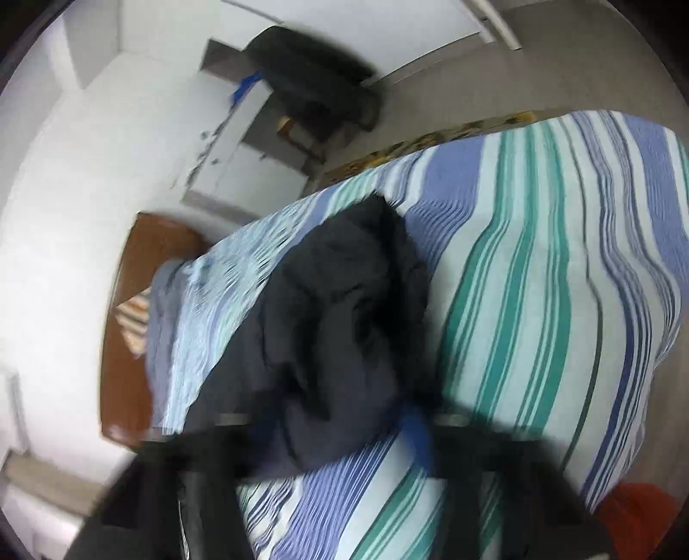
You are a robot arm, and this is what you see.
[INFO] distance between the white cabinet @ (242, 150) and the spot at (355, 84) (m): 0.81
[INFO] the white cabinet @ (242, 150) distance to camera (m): 1.40
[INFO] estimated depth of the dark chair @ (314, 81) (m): 1.02
